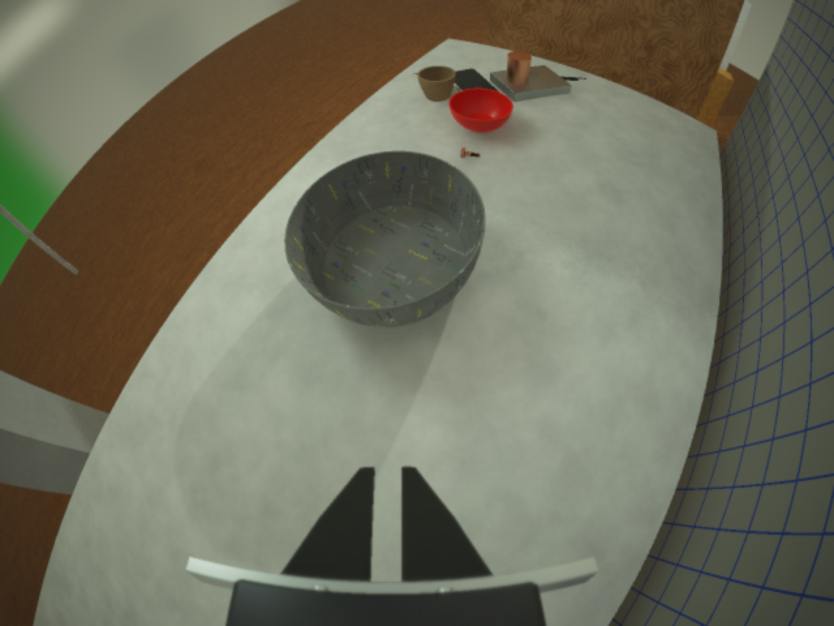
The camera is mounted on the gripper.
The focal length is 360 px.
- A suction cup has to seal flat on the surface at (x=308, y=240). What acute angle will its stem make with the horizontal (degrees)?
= 13
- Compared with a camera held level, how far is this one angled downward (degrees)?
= 64
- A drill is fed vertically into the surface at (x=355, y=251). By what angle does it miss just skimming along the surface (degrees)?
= 90
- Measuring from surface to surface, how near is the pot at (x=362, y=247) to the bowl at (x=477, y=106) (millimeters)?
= 172
